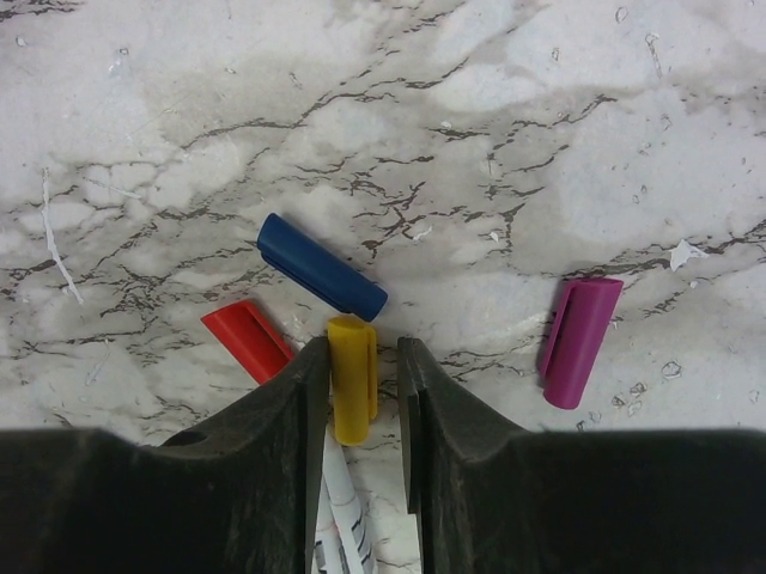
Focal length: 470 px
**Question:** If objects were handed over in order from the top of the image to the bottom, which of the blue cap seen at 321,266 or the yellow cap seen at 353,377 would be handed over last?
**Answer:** the yellow cap

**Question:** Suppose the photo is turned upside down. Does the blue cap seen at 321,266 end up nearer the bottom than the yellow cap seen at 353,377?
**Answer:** yes

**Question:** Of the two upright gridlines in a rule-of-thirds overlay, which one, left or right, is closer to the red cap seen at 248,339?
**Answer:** left

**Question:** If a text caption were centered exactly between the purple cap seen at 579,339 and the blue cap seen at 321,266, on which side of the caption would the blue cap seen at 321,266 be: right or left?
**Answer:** left

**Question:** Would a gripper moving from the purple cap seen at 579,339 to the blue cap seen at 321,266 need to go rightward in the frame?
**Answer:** no

